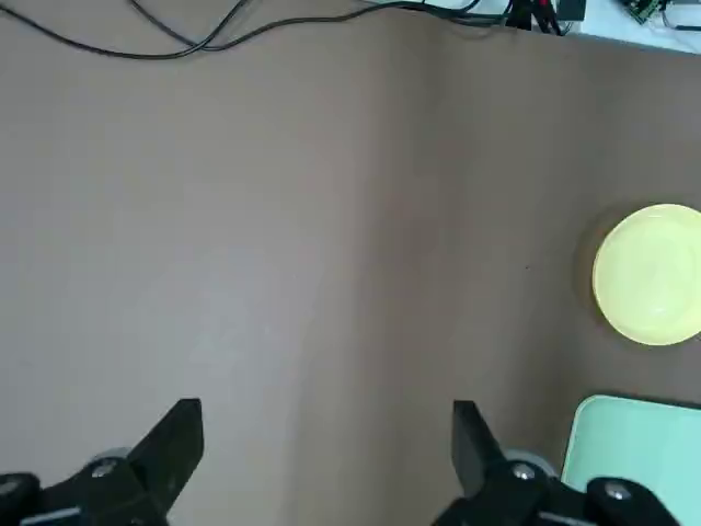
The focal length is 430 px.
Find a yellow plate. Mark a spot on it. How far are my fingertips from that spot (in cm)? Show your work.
Where the fingertips would meet: at (329, 407), depth ~ 15.6 cm
Yellow plate: at (646, 279), depth ~ 56.4 cm
Ahead = object depth - fingertip depth = 56.4 - 15.6 = 40.8 cm
Right of the fingertips ~ 40.3 cm
Down from the fingertips ~ -3.6 cm
Distance = sqrt(ahead**2 + right**2 + down**2) = sqrt(40.8**2 + 40.3**2 + (-3.6)**2) = 57.5 cm
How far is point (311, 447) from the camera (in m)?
0.564
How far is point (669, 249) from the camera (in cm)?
56.2
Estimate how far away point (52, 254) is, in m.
0.530
